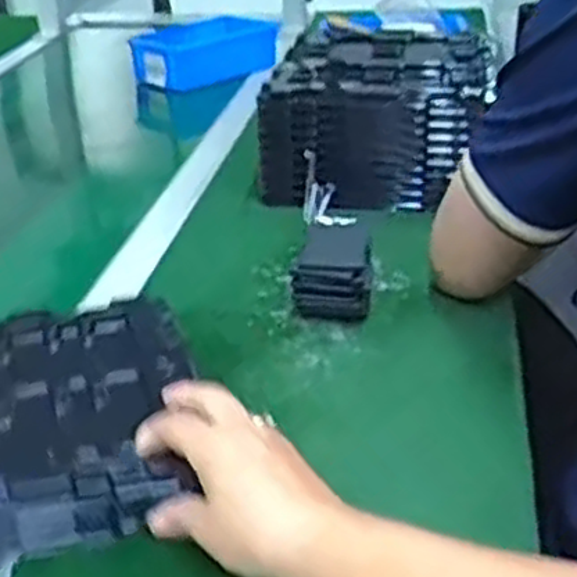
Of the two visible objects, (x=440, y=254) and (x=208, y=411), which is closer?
(x=208, y=411)

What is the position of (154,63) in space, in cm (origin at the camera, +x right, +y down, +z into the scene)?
(-19.9, -33.3, 142.7)

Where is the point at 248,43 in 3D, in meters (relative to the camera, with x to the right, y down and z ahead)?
(-0.064, -0.385, 1.543)

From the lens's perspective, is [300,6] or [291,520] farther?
[300,6]

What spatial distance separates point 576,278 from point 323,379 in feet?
1.373

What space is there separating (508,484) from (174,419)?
197 mm

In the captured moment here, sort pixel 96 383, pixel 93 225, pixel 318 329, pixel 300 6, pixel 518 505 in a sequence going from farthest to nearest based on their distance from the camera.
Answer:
pixel 93 225 → pixel 300 6 → pixel 318 329 → pixel 96 383 → pixel 518 505

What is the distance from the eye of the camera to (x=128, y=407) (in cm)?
58.0

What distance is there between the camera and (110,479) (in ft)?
1.668

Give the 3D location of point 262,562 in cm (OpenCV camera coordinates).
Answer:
(-1.2, 13.2, 45.5)

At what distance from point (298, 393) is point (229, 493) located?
0.197 meters

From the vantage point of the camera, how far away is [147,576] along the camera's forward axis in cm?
47.5

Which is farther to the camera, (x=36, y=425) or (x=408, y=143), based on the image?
(x=408, y=143)

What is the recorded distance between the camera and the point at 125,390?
1.954 ft

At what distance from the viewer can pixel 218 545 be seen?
0.471m

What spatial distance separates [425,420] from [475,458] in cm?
4.5

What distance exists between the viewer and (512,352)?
0.690 metres

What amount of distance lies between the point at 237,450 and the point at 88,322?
9.35 inches

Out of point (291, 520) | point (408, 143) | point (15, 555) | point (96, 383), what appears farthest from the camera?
point (408, 143)

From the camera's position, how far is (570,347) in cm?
94.8

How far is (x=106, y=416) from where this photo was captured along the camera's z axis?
0.575 m

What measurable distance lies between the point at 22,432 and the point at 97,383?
0.217 ft

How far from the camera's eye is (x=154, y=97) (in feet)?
4.725
